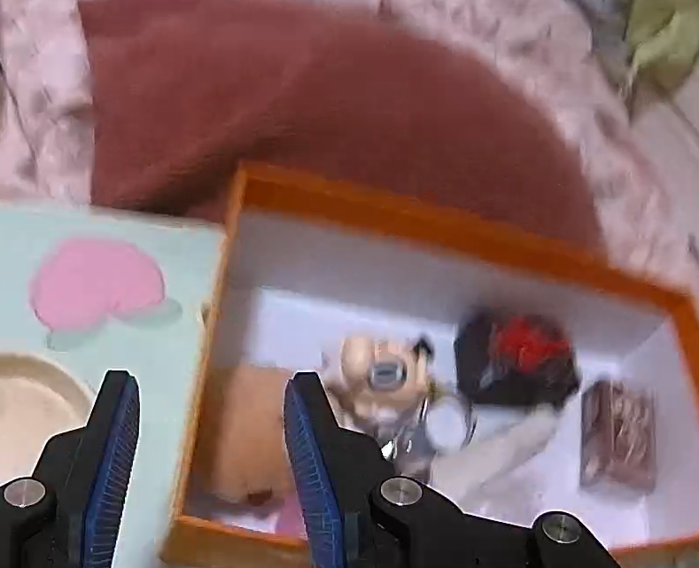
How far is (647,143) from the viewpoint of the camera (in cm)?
88.1

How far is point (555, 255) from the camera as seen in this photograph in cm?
23.0

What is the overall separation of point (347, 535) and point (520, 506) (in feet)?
0.577

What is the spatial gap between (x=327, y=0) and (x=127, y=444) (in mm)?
377

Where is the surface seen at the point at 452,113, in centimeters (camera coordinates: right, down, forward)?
(5.9, -9.0, 28.3)

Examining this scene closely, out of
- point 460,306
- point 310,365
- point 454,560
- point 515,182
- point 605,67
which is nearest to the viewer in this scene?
point 454,560

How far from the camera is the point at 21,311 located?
7.68 inches

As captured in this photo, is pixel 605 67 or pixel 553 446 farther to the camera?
pixel 605 67

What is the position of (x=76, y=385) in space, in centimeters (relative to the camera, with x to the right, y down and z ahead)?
(-10.2, 4.1, 18.7)

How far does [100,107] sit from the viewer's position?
326mm

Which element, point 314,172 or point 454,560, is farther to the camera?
point 314,172

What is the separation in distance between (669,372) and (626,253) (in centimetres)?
35.4

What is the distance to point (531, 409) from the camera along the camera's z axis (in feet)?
0.809

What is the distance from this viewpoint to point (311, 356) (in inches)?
8.94

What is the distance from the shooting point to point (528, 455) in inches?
9.16

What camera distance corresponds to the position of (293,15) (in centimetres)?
29.8

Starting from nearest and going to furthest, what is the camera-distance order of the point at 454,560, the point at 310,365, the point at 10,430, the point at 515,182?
1. the point at 454,560
2. the point at 10,430
3. the point at 310,365
4. the point at 515,182

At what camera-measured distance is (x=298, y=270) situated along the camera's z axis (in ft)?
0.751

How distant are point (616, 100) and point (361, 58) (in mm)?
686

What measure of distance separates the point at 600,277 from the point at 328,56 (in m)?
0.176

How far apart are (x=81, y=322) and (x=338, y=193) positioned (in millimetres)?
117

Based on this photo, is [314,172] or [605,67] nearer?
[314,172]

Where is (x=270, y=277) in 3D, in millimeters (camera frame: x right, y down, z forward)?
(-34, -3, 231)
